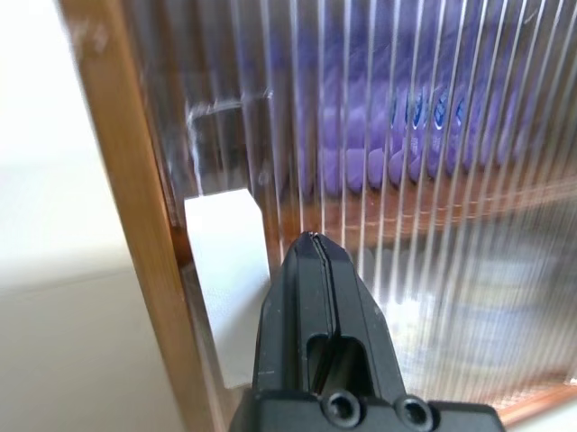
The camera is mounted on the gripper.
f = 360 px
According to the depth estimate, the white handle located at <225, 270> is 0.087 meters from the camera.
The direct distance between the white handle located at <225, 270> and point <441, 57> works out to 0.084 meters.
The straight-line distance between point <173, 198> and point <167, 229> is 0.011 meters.
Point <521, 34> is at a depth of 0.110 meters.
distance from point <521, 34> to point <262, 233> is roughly 0.103 meters
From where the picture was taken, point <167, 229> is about 0.092 meters away.
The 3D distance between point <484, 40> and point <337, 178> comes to 0.058 meters.
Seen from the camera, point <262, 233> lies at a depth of 0.087 meters.
